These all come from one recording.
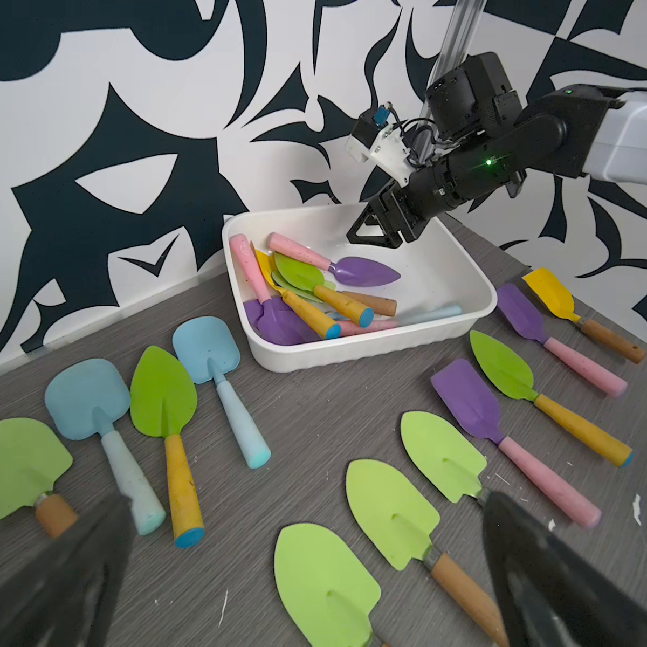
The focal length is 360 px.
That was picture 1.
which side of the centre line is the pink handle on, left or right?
Right
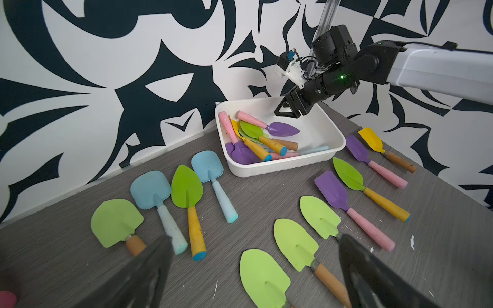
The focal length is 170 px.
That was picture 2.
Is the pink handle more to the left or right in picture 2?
Right
